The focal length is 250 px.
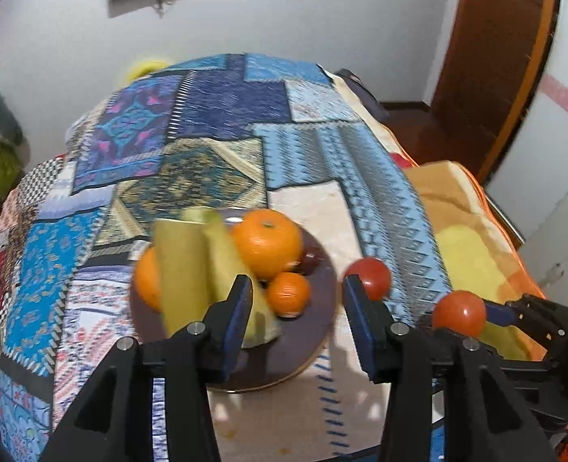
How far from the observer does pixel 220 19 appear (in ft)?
2.85

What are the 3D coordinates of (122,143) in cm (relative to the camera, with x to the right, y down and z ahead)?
(-29.3, -15.1, 35.8)

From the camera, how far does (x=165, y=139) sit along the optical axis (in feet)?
1.16

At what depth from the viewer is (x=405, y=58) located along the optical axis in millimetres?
1384

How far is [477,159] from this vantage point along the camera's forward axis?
4.724 ft

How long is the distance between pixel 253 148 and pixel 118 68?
1.14 meters

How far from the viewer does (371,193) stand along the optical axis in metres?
0.28

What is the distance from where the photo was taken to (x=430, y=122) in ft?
5.59

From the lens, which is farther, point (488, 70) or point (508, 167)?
point (488, 70)

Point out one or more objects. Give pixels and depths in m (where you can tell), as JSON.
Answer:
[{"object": "held tomato", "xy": [459, 313], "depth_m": 0.144}, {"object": "wooden door", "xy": [496, 57]}, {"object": "plate", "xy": [319, 292], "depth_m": 0.221}]

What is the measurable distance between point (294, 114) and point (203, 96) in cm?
18.0

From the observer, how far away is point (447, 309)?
154mm

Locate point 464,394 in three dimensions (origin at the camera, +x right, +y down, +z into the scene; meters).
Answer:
(0.049, 0.047, 0.044)

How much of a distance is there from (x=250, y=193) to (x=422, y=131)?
6.093 ft

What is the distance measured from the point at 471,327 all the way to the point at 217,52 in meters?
1.41

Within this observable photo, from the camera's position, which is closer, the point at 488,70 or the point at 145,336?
the point at 145,336

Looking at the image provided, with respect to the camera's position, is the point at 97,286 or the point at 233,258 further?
the point at 97,286

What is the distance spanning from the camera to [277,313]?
0.645 feet
